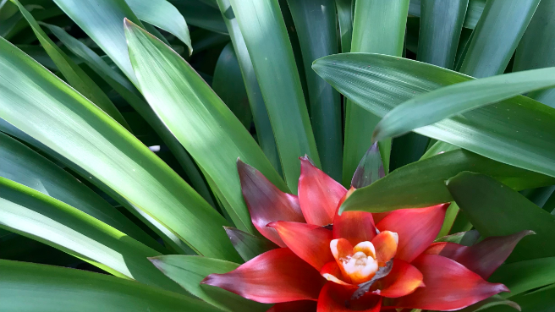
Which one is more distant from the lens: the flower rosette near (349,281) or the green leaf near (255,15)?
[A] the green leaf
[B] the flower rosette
[A]

